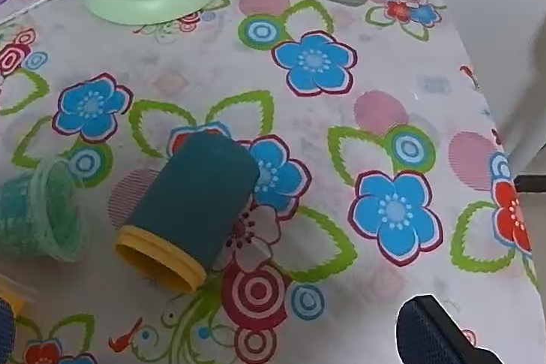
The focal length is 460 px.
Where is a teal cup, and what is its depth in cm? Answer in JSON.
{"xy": [190, 212], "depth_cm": 30.4}
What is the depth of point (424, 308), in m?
0.099
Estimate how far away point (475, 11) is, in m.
0.629
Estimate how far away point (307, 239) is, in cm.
34.2
